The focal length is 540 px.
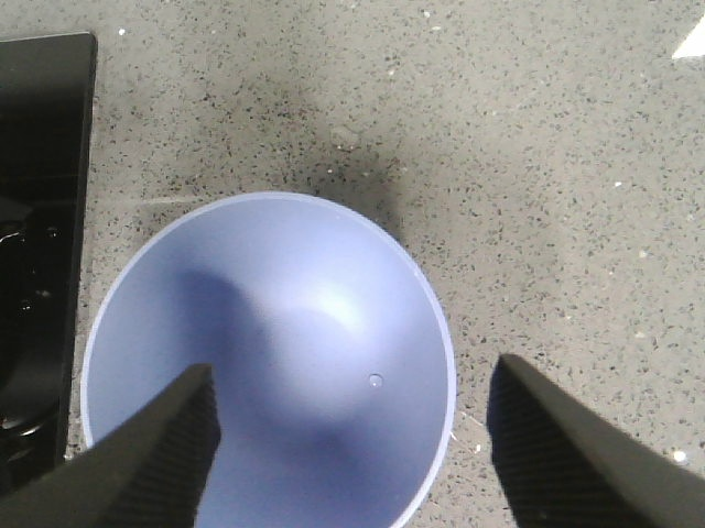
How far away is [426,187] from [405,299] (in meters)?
0.083

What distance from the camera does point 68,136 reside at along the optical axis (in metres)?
0.321

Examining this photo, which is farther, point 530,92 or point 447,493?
point 530,92

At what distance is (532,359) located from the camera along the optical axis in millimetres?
267

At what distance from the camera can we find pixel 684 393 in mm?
256

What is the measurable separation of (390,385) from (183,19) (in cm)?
25.3

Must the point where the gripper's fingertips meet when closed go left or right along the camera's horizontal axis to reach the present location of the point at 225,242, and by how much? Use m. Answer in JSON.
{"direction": "left", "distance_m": 0.060}

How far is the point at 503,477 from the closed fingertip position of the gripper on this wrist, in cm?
3.3

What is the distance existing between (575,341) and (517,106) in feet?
0.422

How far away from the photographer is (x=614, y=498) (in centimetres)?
6.6

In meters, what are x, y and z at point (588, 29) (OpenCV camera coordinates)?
(0.128, -0.124, 0.301)

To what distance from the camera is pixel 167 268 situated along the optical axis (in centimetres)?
23.4

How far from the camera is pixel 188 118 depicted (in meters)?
0.318

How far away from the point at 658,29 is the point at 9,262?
38.4 centimetres

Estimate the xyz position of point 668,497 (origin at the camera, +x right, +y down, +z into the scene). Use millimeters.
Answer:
(37, 29, 65)

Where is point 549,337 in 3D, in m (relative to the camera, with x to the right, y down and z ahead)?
(0.095, 0.042, 0.268)

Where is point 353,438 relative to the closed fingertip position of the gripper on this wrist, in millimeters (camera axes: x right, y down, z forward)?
(-2, 54, 134)

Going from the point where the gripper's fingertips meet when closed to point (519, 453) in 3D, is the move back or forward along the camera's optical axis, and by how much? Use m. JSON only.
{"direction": "back", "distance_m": 0.018}

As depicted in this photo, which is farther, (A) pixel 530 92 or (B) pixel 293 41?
(B) pixel 293 41

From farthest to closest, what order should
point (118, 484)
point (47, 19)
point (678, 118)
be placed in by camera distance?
point (47, 19) > point (678, 118) > point (118, 484)

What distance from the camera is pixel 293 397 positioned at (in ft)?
0.879

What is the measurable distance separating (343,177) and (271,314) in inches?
3.32

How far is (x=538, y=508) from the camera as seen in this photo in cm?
9.2

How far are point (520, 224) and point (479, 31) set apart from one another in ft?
0.381

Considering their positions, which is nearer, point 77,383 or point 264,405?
point 264,405

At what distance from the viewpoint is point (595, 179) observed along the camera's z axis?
0.924 ft

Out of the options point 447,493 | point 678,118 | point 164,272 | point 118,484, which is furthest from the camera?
point 678,118
